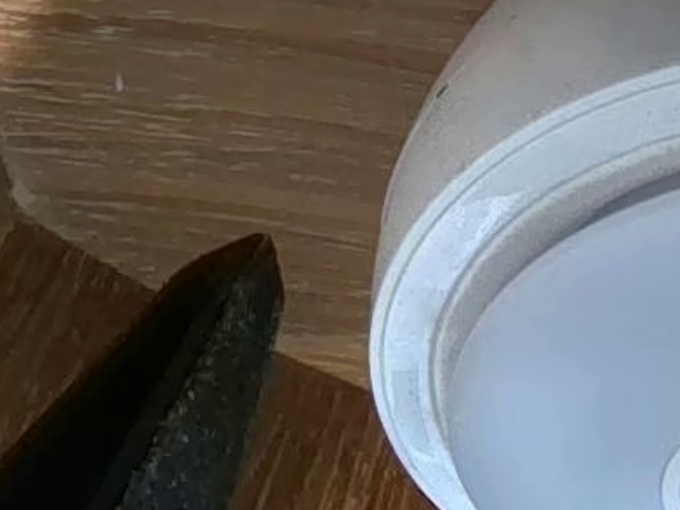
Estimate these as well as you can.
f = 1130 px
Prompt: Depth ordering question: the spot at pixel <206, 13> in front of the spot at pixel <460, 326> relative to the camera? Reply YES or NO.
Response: NO.

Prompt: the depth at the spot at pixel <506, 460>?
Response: 10.1 centimetres.

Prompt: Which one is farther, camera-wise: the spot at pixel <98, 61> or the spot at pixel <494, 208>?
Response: The spot at pixel <98, 61>.

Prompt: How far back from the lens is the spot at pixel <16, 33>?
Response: 16.0 centimetres.

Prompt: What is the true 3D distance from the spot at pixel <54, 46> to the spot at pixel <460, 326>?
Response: 8.5 centimetres.

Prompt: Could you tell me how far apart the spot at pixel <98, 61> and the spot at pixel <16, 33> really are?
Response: 1.0 centimetres.

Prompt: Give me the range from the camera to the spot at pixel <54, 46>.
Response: 16.1 centimetres.

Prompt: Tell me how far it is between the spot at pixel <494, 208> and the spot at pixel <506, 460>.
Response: 2.5 centimetres.

